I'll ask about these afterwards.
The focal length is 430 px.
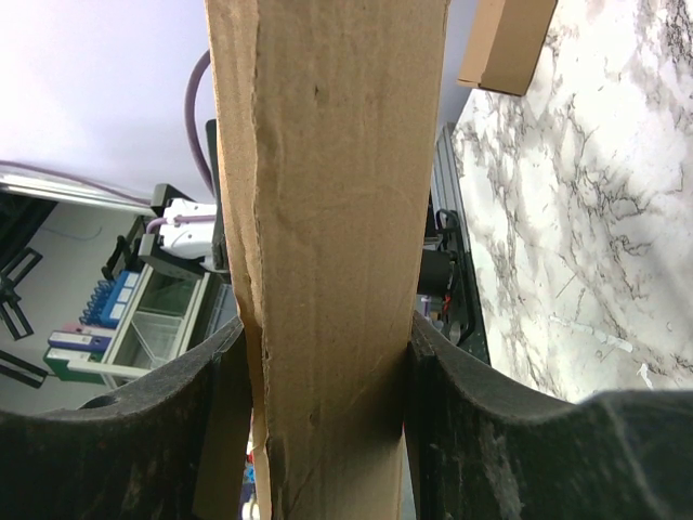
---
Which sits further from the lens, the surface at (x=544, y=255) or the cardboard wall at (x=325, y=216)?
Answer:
The surface at (x=544, y=255) lies farther out.
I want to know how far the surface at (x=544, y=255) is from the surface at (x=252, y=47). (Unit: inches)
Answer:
I'd say 14.2 inches.
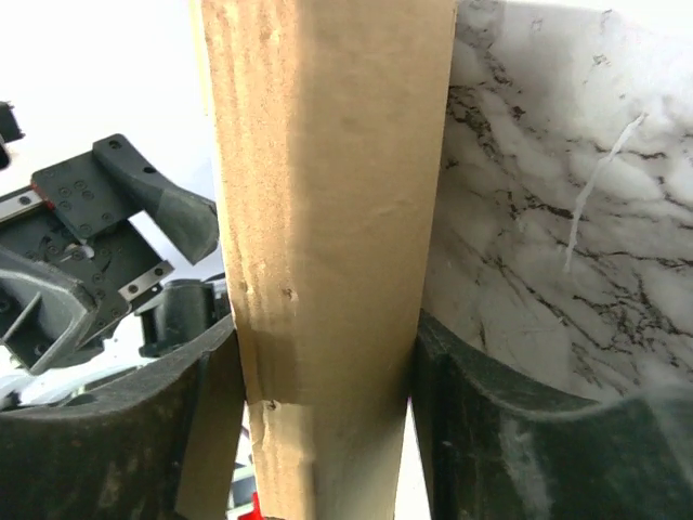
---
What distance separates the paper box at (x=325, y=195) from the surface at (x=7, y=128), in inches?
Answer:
It comes to 10.8 inches.
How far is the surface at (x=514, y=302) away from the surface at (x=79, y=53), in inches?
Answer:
Somewhere around 24.1 inches.
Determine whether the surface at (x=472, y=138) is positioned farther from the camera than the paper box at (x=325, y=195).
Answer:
Yes
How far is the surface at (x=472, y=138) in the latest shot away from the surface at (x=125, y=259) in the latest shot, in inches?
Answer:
~9.3 inches
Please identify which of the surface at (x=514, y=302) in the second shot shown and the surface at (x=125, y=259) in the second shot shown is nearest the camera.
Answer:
The surface at (x=514, y=302) in the second shot shown is the nearer one.
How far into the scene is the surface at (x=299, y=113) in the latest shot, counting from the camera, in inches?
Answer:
Maybe 3.2 inches.
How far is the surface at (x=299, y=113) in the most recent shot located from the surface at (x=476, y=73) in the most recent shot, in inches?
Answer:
About 3.2 inches apart.
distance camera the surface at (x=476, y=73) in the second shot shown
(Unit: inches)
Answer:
Maybe 5.3 inches.
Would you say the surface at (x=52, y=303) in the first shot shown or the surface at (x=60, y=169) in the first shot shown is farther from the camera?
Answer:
The surface at (x=52, y=303) in the first shot shown is the farther one.
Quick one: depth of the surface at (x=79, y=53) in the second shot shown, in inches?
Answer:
The camera is 20.6 inches from the surface at (x=79, y=53) in the second shot shown.
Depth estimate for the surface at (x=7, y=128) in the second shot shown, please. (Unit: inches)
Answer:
Depth: 10.1 inches.
